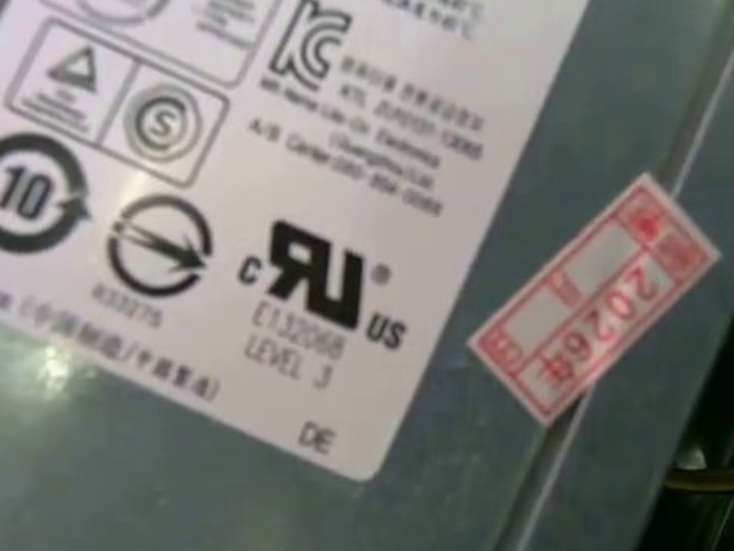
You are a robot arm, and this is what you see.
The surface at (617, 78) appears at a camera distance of 0.038 metres.
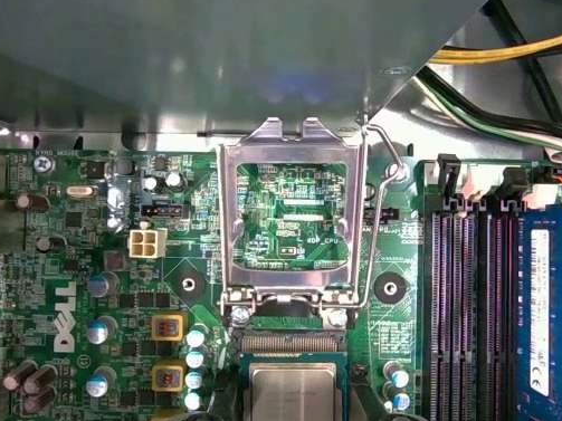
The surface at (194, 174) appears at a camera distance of 0.166 metres.
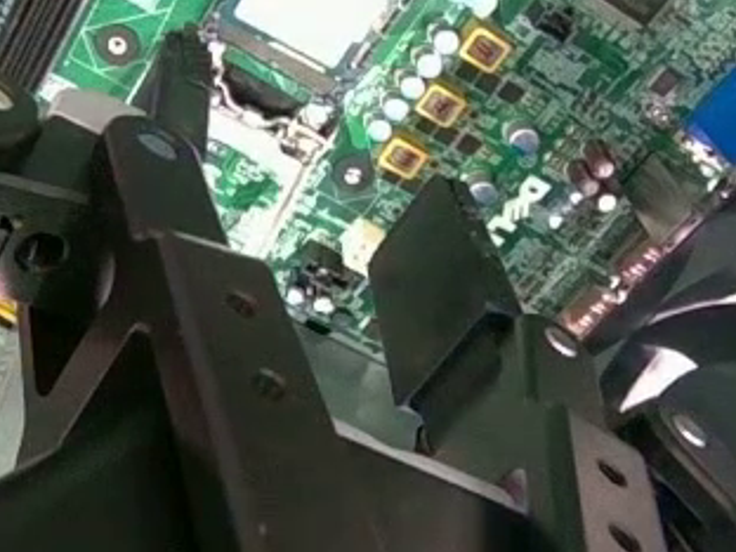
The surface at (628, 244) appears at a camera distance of 0.286 metres.
